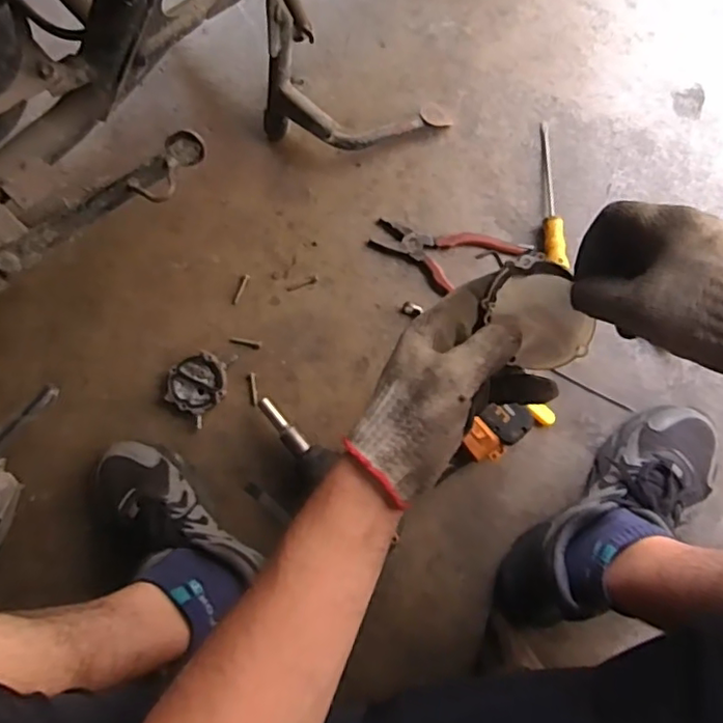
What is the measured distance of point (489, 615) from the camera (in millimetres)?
678

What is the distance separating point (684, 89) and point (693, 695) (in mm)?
717

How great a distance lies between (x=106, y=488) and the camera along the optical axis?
672mm

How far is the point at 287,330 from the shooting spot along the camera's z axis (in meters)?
0.723

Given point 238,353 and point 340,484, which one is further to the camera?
point 238,353

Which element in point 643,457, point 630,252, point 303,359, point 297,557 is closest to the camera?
point 630,252

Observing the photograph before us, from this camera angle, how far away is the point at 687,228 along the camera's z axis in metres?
0.288

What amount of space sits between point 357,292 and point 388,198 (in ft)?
0.420

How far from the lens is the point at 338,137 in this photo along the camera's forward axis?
689mm

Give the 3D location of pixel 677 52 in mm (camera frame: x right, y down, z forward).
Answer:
(425, -415, 741)

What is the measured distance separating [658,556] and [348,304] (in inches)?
16.27

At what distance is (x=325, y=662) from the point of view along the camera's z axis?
358 millimetres

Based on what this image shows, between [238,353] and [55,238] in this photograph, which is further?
[238,353]

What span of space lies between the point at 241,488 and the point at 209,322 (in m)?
0.202

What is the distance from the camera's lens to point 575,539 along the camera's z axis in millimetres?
593

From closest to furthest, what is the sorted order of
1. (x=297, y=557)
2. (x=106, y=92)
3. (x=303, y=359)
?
(x=297, y=557) < (x=106, y=92) < (x=303, y=359)

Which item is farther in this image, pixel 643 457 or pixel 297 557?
pixel 643 457

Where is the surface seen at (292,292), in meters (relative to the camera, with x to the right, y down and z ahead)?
(-0.086, -0.088, 0.729)

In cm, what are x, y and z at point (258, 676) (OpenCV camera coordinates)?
(-5.5, 16.9, 34.3)

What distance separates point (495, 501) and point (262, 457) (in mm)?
272

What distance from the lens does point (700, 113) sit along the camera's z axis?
0.736 metres

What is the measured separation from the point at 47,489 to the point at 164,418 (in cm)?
15.8

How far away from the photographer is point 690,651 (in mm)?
358
